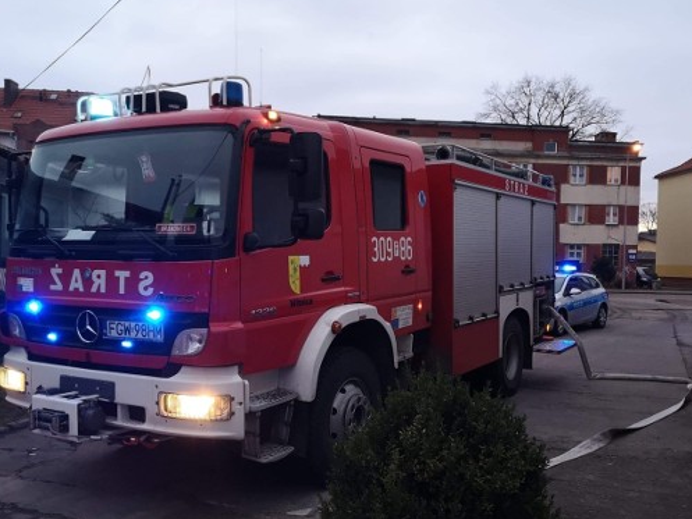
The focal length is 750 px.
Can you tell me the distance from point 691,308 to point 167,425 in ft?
97.2

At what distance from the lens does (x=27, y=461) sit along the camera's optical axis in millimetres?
6628

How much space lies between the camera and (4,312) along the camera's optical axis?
231 inches

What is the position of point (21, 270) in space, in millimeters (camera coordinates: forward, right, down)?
(5703, -2407, 85)

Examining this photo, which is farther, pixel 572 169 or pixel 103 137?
pixel 572 169

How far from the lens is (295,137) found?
509 centimetres

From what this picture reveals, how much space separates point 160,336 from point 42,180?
5.85ft

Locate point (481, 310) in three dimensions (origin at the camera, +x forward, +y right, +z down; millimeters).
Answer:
(8454, 1529, 583)

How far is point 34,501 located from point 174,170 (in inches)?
105

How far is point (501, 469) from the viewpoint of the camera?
3.17 m

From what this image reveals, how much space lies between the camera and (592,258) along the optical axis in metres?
56.6

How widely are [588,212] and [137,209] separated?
55.1 metres

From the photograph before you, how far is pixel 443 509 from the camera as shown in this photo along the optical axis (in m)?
3.09

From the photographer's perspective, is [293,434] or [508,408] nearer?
[508,408]

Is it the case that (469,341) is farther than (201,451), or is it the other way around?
(469,341)

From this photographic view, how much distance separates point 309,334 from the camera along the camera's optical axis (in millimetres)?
5491

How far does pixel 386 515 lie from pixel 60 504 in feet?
10.9

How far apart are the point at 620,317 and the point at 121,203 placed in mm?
22417

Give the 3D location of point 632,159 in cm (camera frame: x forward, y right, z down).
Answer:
(5522, 2126, -744)

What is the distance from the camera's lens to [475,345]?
8.29 metres

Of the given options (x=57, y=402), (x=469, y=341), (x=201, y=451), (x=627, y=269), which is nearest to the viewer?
(x=57, y=402)

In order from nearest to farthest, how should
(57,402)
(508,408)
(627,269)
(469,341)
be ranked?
1. (508,408)
2. (57,402)
3. (469,341)
4. (627,269)

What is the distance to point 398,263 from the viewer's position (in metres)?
6.83
